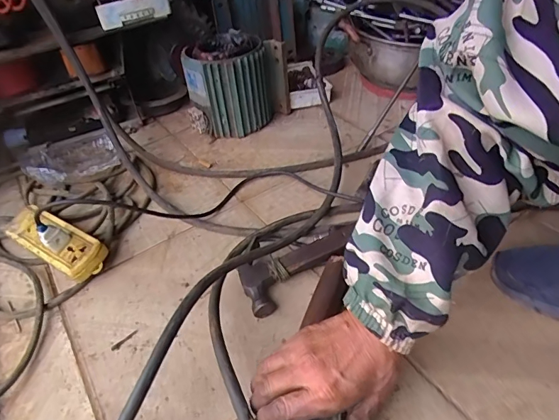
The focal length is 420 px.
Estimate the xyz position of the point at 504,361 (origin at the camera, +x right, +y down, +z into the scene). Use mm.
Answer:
(241, 162, 449)

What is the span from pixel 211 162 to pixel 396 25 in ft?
1.452

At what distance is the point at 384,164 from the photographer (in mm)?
384

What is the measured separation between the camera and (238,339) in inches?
19.62

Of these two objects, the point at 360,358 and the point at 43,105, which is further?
the point at 43,105

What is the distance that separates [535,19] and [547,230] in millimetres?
383

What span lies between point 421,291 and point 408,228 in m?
0.052

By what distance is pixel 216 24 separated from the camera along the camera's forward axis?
1054mm

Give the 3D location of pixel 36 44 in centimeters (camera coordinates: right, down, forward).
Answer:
(-47.1, -32.1, 81.3)

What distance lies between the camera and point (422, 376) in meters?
0.438

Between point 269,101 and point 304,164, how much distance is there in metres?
0.200

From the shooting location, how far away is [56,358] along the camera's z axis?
50.7 centimetres

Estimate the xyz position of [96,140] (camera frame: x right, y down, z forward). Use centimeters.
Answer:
(-38.6, -14.8, 88.5)

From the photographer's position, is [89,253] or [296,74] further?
[296,74]

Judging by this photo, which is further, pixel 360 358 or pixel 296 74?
pixel 296 74

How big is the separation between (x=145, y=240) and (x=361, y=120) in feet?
1.613

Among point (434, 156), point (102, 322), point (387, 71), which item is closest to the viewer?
point (434, 156)

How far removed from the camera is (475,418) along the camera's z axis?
40.4cm

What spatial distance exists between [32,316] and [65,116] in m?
0.546

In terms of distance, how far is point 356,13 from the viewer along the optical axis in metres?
0.844

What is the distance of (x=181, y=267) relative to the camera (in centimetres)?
58.5

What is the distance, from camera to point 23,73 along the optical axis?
85.7 centimetres

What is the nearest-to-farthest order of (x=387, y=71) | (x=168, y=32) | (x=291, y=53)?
(x=387, y=71), (x=168, y=32), (x=291, y=53)
